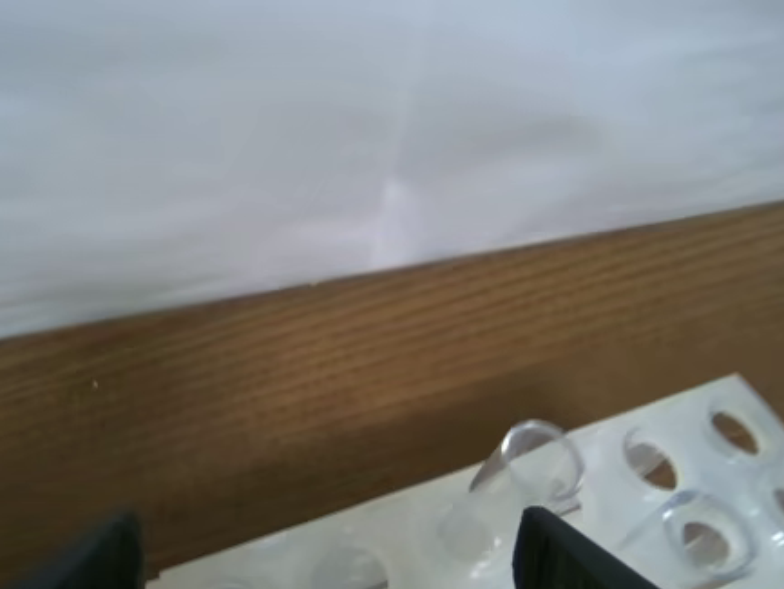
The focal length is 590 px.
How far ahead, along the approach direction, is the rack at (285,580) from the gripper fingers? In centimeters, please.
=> around 2.2 centimeters
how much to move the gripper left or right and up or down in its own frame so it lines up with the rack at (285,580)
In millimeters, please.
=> left by 10 millimeters / down by 35 millimeters
